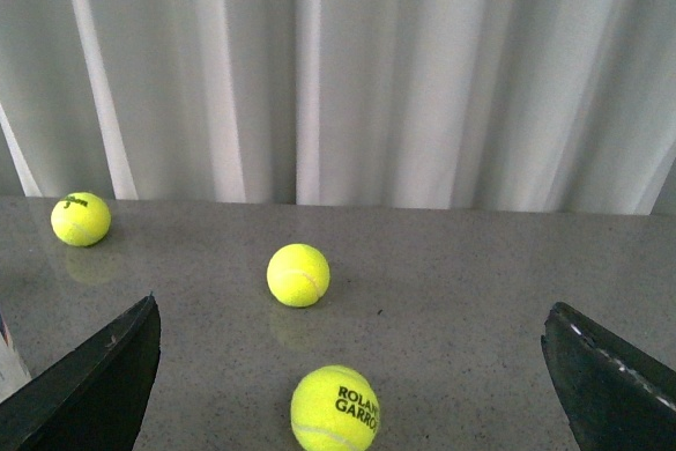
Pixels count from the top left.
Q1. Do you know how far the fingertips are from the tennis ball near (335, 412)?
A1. 0.257 metres

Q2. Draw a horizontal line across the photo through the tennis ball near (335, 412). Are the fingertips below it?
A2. no

